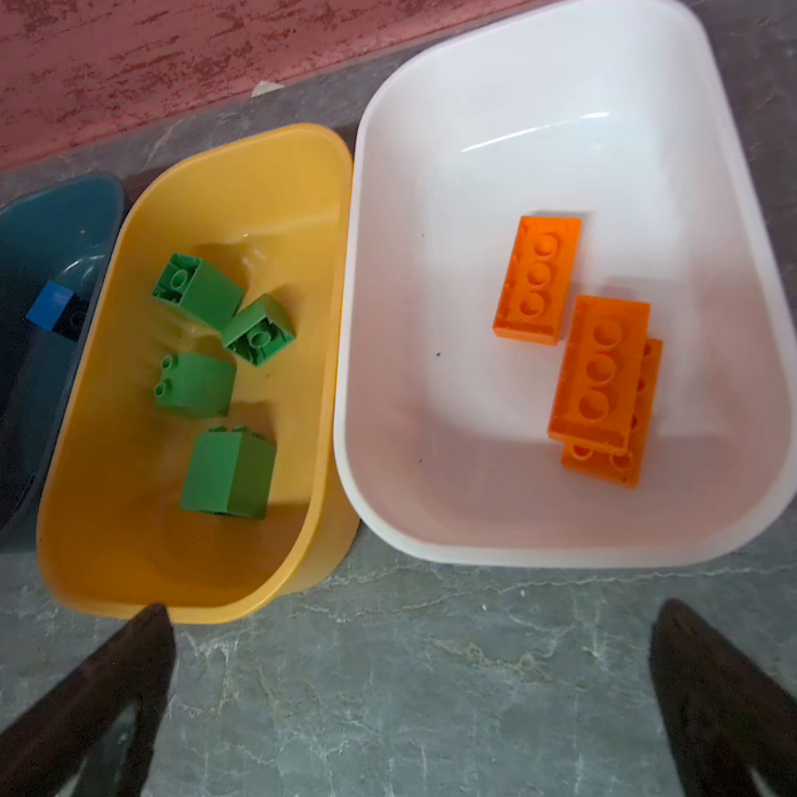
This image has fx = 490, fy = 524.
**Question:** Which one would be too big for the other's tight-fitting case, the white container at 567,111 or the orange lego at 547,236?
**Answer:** the white container

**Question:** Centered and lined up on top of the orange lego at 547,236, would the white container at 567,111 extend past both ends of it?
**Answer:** yes

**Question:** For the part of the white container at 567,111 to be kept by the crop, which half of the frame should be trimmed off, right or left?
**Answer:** left

